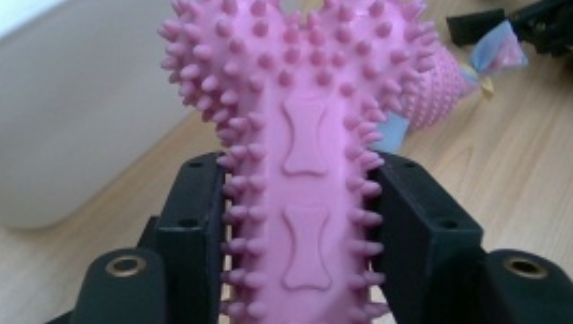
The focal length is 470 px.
Q: Which has the lower depth value, the spot at 104,230 or the spot at 295,129?
A: The spot at 295,129
Q: Tell me the distance between the camera and the spot at 149,56. Measure in mm.
A: 192 mm
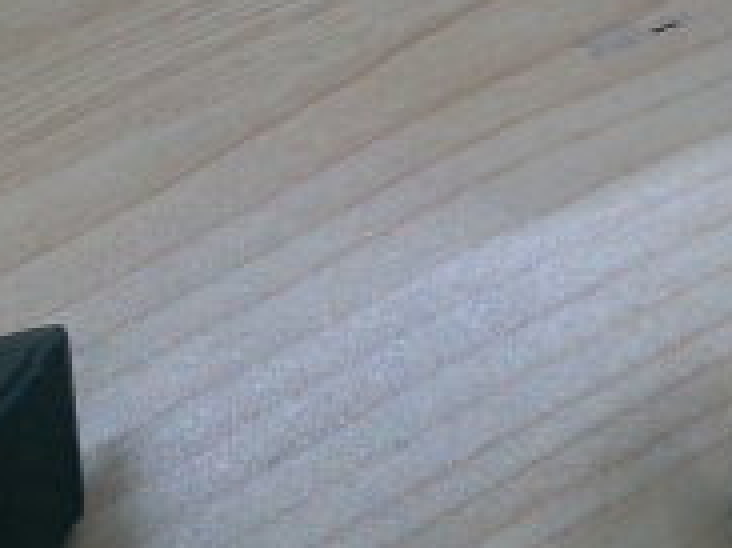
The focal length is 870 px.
Q: Which has the lower depth value, the spot at 358,26 or the spot at 498,314?
A: The spot at 498,314
Q: Tell me the distance between the camera and the spot at 2,102. Measure in mm.
A: 132 mm
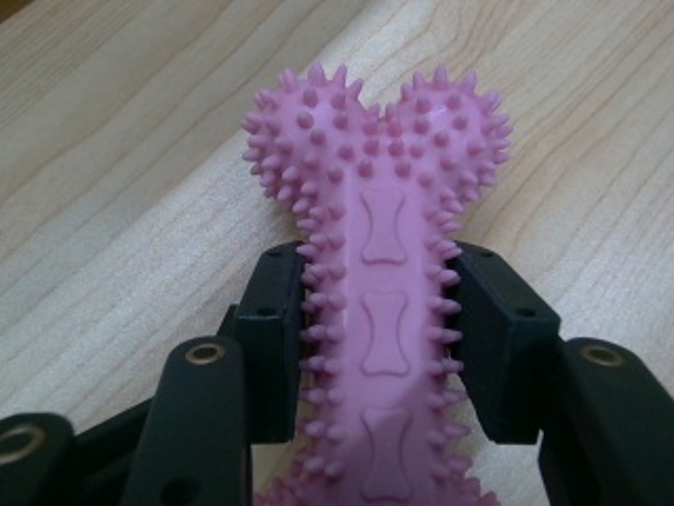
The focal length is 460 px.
Q: Tell me the distance between the camera and the spot at 104,283. Measure in mm.
A: 114 mm
